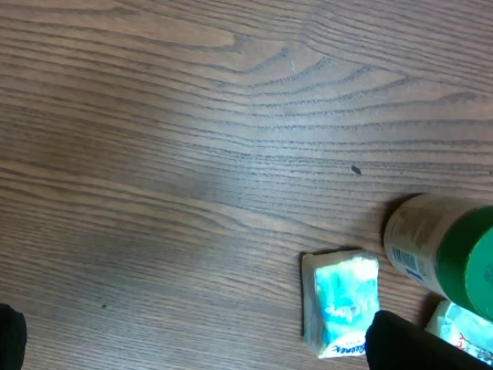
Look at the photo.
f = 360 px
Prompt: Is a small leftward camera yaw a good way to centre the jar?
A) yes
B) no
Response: B)

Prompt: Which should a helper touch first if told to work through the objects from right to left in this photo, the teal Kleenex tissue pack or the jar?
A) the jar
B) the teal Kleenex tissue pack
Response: A)

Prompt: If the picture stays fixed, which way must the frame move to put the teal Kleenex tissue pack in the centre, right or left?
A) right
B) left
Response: A)

